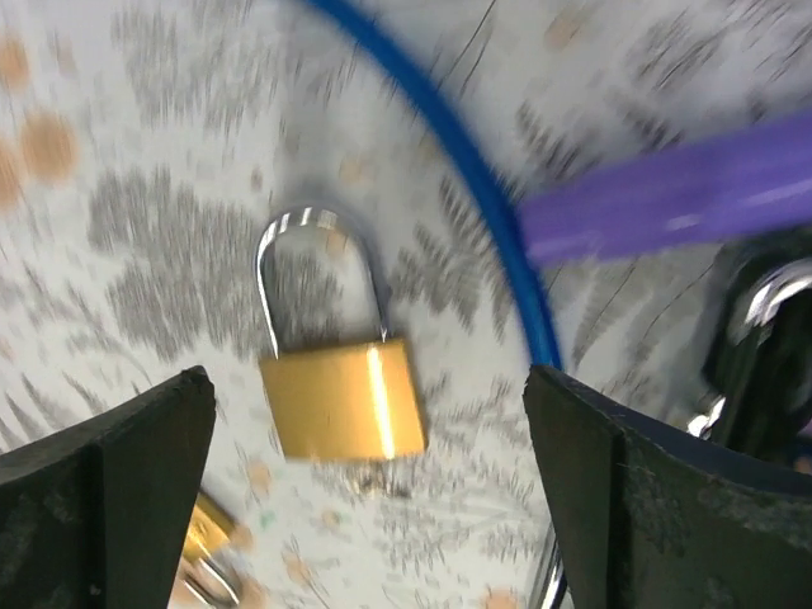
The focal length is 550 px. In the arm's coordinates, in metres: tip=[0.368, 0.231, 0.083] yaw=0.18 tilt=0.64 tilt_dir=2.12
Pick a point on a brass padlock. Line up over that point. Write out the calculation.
Brass padlock: pixel (341, 404)
Spot straight below the gripper: (423, 300)
Gap right in the picture ≈ -0.031 m
Gap up in the picture ≈ -0.042 m
Picture right, in the arm's axes = (cos(yaw), sin(yaw)) = (cos(0.18), sin(0.18)) = (0.984, 0.179)
Picture up, in the arm's axes = (-sin(yaw), cos(yaw)) = (-0.179, 0.984)
Move = gap right × picture right + gap up × picture up = -0.031 × (0.984, 0.179) + (-0.042) × (-0.179, 0.984) = (-0.023, -0.047) m
New position = tip + move = (0.368, 0.231) + (-0.023, -0.047) = (0.345, 0.184) m
Length of the move = √((-0.023)² + (-0.047)²) = 0.052 m
Lined up before the move (within 0.02 m)? 0.052 ≥ 0.02, so no
